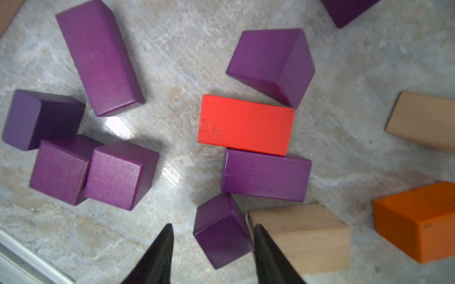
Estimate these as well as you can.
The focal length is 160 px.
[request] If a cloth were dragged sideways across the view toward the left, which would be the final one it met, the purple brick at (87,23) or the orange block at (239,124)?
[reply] the purple brick
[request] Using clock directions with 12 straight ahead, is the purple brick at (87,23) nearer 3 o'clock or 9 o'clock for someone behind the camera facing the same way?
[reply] 9 o'clock
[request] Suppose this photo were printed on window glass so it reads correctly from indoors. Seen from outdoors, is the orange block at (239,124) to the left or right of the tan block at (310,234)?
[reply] right
